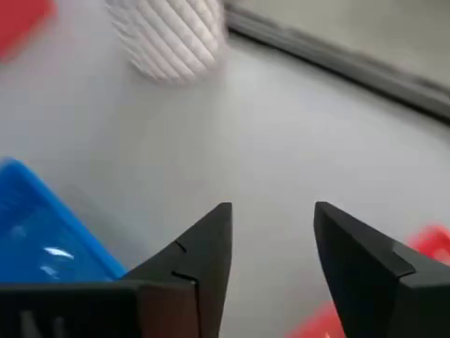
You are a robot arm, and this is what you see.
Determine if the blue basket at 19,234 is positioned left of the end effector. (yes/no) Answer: Yes.
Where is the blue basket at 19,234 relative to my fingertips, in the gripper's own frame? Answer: 21.4 cm to the left / 9.1 cm down / 13.1 cm forward.
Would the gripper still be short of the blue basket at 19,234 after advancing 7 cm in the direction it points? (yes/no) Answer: Yes.
